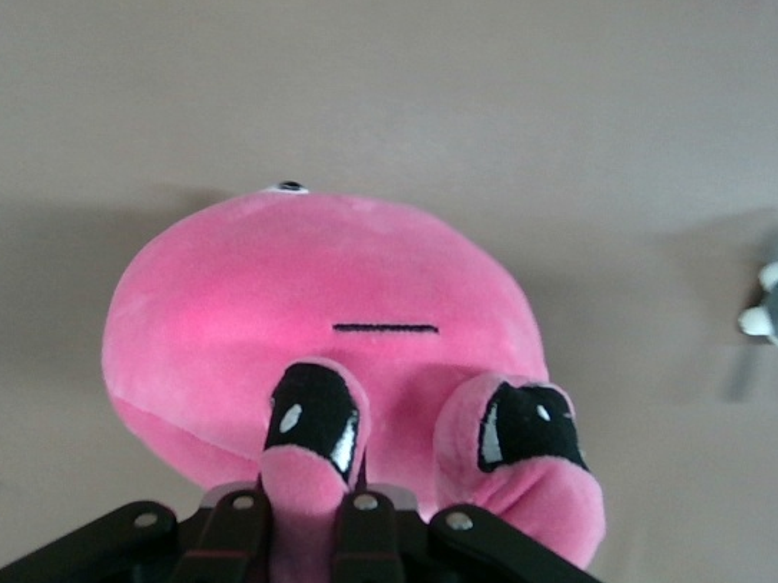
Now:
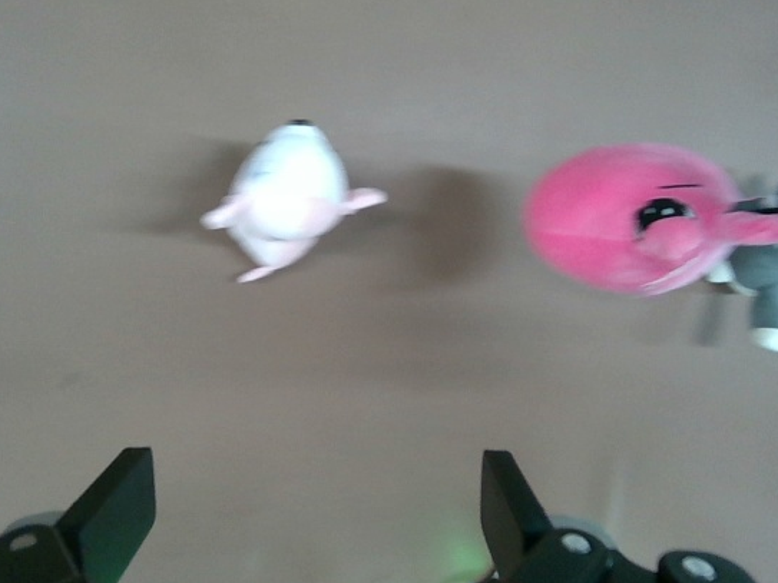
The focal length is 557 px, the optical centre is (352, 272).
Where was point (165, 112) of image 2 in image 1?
[115, 154]
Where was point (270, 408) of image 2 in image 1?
hidden
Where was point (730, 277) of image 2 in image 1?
[768, 331]
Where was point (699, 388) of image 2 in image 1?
[726, 447]
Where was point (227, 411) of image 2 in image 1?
hidden
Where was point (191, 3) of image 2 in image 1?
[149, 12]
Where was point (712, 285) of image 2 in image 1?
[747, 337]
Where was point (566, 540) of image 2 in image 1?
on the gripper
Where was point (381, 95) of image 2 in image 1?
[389, 129]
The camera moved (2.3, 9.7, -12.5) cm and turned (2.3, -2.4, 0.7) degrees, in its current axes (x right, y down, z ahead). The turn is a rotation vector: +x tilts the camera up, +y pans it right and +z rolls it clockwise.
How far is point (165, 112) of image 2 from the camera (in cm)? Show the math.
Match in image 1: (115, 154)
Lens distortion: small
Corrected for the turn = (115, 154) rotated by (-2.3, 2.4, -0.7) degrees = (142, 182)
Parallax in y = 182 - 112 = 70 px
Pixels from centre = 182 - 272 = -90 px
Depth = (focal length * move down - pixels from centre * move ahead) / parallax = (557 * 9.7 - (-90) * (-12.5)) / 70 = (5402.9 - 1125) / 70 = 4277.9 / 70 = 61.1 cm
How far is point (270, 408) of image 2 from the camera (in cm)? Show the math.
Match in image 1: hidden, so can't triangulate
Depth ~ 69.2 cm
